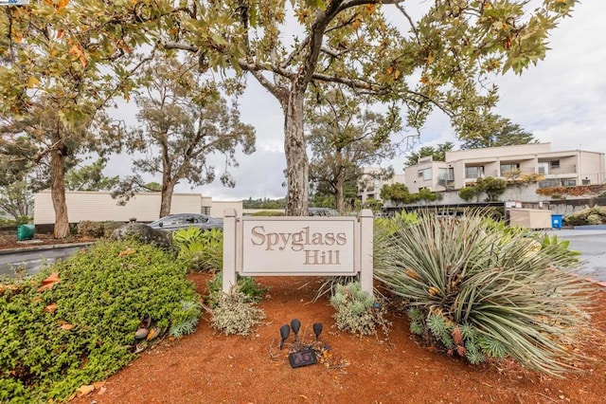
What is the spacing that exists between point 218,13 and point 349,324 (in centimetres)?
341

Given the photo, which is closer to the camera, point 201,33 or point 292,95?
point 201,33

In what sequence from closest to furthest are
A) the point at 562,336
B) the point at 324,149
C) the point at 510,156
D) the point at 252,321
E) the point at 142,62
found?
the point at 562,336
the point at 252,321
the point at 142,62
the point at 324,149
the point at 510,156

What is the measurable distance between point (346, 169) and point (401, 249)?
18262 mm

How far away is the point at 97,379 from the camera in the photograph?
1.99 meters

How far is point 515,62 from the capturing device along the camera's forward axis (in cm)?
252

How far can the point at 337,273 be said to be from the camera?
3145 mm

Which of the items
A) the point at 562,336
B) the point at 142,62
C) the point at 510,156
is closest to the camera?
the point at 562,336

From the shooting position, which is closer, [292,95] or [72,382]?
[72,382]

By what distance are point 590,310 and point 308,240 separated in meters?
3.47

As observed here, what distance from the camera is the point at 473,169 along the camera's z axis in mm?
30438

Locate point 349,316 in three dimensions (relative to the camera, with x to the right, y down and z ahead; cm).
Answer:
(48, 117, 268)

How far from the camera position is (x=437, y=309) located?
2.24 metres

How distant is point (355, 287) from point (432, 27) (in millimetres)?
3383

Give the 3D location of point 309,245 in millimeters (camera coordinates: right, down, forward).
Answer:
(75, 527, 3186)

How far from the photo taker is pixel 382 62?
5.09 m

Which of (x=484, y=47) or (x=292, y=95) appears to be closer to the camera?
(x=484, y=47)

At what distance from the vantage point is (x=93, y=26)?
2475 mm

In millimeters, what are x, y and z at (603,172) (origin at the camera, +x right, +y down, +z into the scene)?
(31237, -3099, 27062)

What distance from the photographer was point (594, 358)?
87.1 inches

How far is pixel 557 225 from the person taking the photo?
511 inches

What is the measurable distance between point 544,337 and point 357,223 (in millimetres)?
1876

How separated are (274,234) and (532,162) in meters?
36.1
